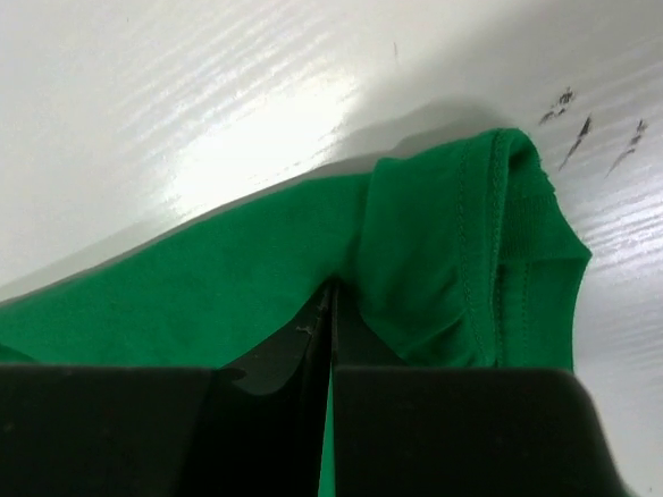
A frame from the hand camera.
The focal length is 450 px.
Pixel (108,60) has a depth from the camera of 13.8 cm.
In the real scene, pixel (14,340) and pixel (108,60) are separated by 12.0 cm, point to point.
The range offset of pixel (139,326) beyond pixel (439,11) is 5.7 cm.
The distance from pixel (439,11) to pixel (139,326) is 14.8 cm.
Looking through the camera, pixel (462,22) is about 11.4 cm away.
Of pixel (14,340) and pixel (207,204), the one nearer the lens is pixel (207,204).
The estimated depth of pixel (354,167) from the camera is 13.6 cm.
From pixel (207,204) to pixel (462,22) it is 9.6 cm.
